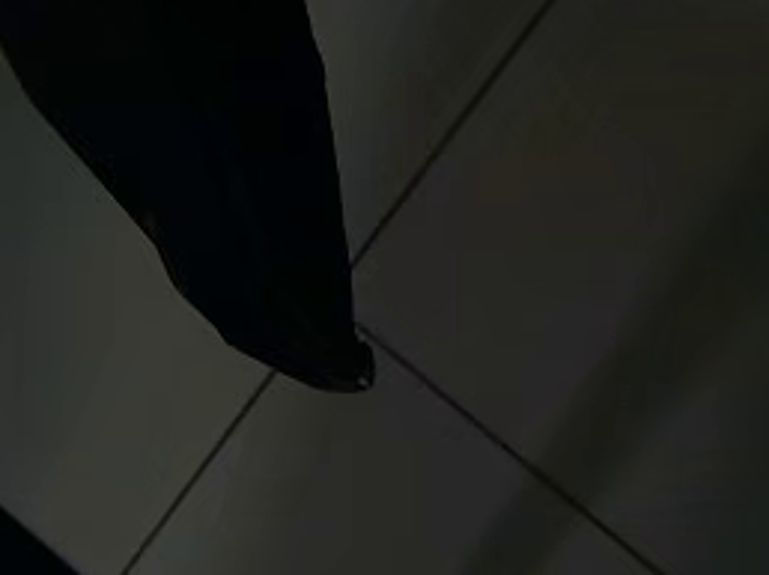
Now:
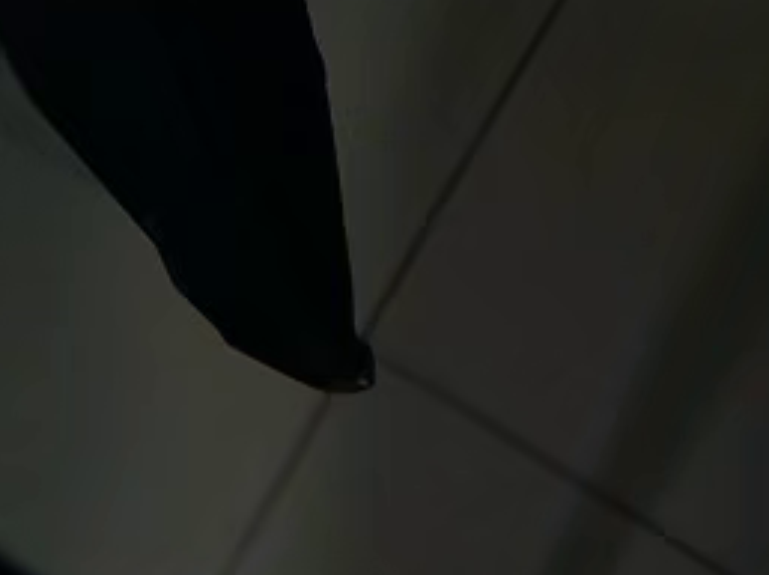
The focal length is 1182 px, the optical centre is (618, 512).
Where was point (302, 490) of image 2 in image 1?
[252, 437]
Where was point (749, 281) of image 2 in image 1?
[717, 286]
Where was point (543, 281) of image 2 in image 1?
[514, 260]
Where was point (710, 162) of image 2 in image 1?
[693, 162]
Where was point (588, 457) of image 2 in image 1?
[537, 441]
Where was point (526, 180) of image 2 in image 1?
[508, 157]
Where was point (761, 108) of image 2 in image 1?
[750, 115]
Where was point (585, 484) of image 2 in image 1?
[531, 467]
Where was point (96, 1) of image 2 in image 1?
on the gripper
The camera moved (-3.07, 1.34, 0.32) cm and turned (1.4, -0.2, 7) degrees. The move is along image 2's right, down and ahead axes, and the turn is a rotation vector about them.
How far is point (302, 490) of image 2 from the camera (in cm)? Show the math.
Same point in image 1: (252, 437)
Lens distortion: small
Corrected for the turn = (252, 437) rotated by (-1.4, 0.2, -7) degrees = (252, 511)
Parallax in x = 252 - 302 = -50 px
Pixels from centre = 252 - 618 = -366 px
Depth = (focal length * move right - pixels from centre * move ahead) / parallax = (1182 * (-3.07) - (-366) * 0.32) / (-50) = (-3628.74 - (-117.12)) / (-50) = -3511.62 / (-50) = 70.2 cm
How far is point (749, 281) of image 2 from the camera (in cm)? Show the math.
Same point in image 1: (717, 286)
Lens distortion: small
Corrected for the turn = (717, 286) rotated by (-1.4, 0.2, -7) degrees = (694, 305)
Parallax in x = 694 - 749 = -55 px
Pixels from centre = 694 - 618 = 76 px
Depth = (focal length * move right - pixels from centre * move ahead) / parallax = (1182 * (-3.07) - 76 * 0.32) / (-55) = (-3628.74 - 24.32) / (-55) = -3653.06 / (-55) = 66.4 cm
